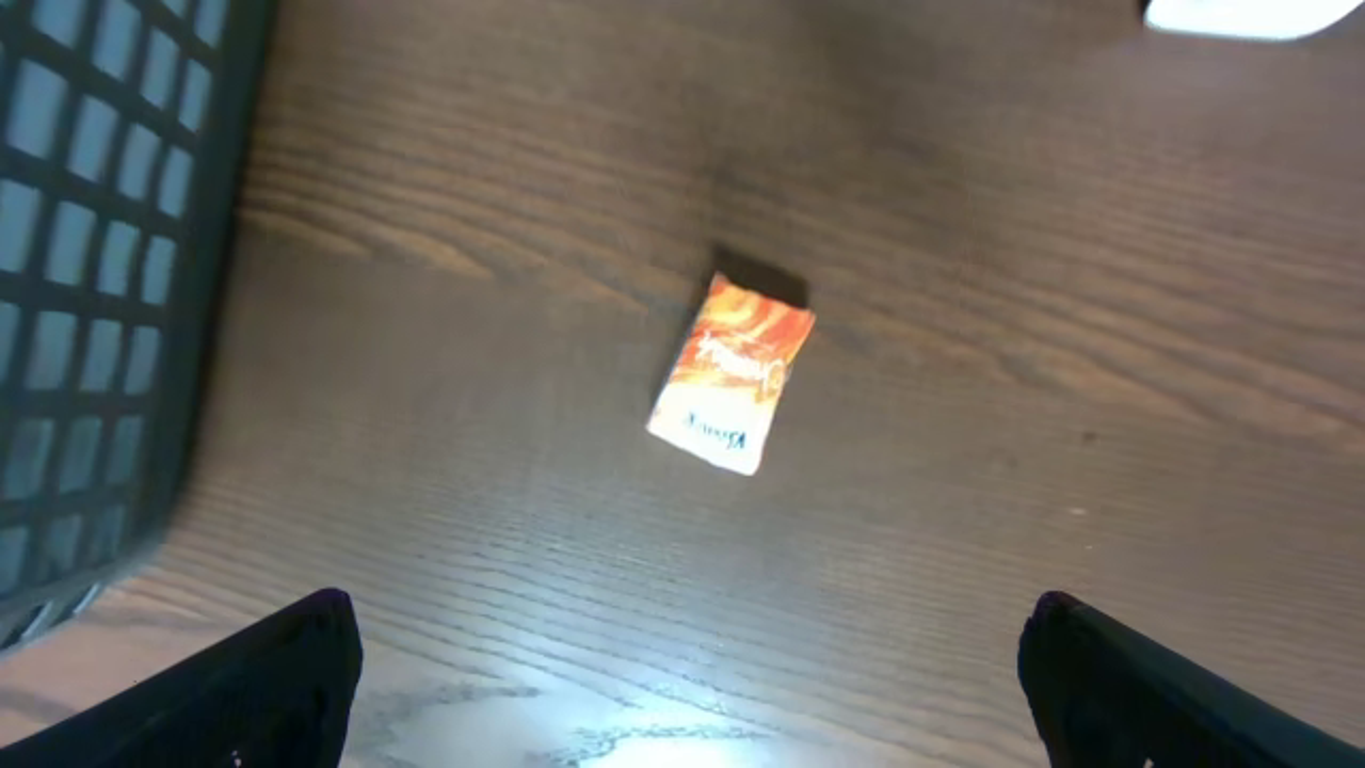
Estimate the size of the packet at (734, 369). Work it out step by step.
True size ≈ 7.3 cm
Edge pixels: (698, 455), (765, 296)
Size in the image = √((765 - 698)² + (455 - 296)²) = 173 px
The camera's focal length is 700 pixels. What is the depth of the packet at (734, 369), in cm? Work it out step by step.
Distance from the camera = focal length × true size / size in the image = 700 × 7.3 / 173 = 29.5 cm
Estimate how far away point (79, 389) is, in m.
0.240
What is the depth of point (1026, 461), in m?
0.321
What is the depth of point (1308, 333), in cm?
32.3
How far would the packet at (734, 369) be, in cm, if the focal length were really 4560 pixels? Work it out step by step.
Distance from the camera = focal length × true size / size in the image = 4560 × 7.3 / 173 = 192.4 cm
